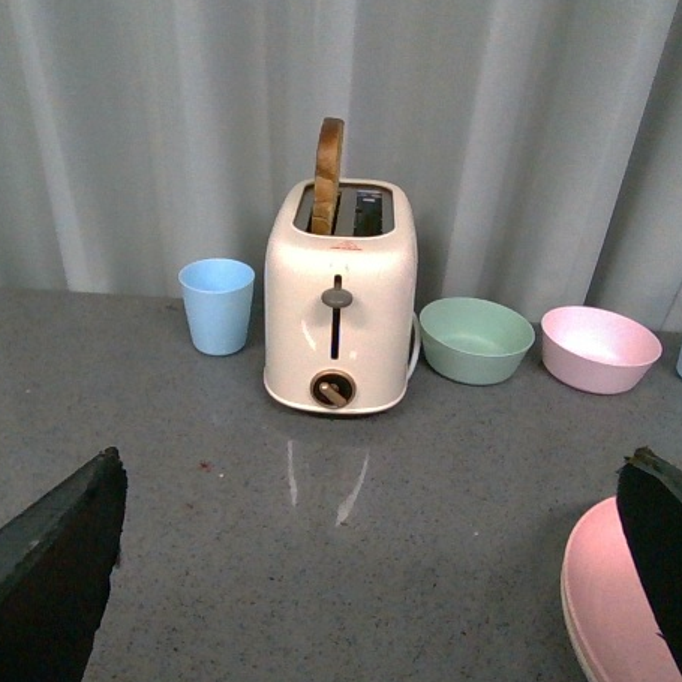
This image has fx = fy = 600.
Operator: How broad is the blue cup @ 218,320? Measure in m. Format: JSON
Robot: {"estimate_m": 0.067}
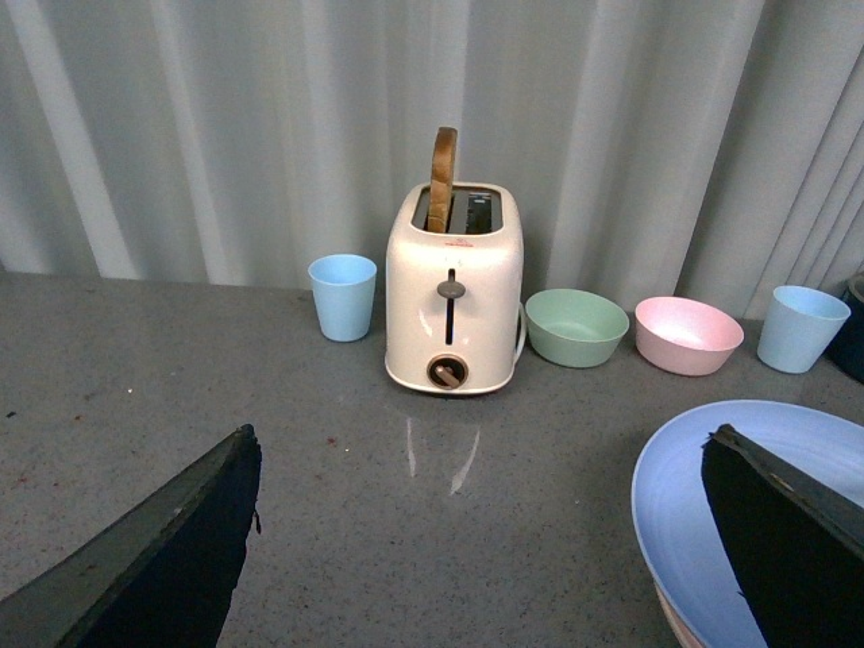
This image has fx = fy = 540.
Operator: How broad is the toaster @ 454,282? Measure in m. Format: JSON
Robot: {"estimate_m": 0.125}
